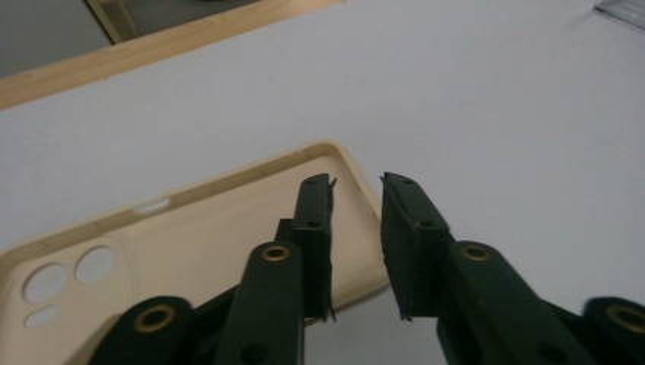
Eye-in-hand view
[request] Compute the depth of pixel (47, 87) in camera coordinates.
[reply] About 282 millimetres
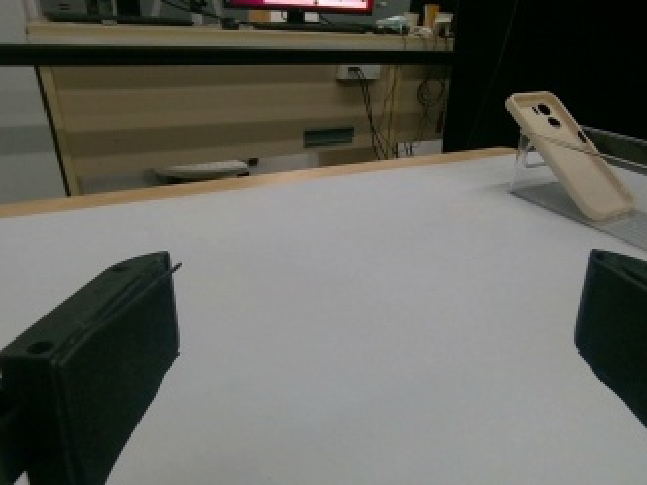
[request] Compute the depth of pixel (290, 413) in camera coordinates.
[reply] About 215 millimetres
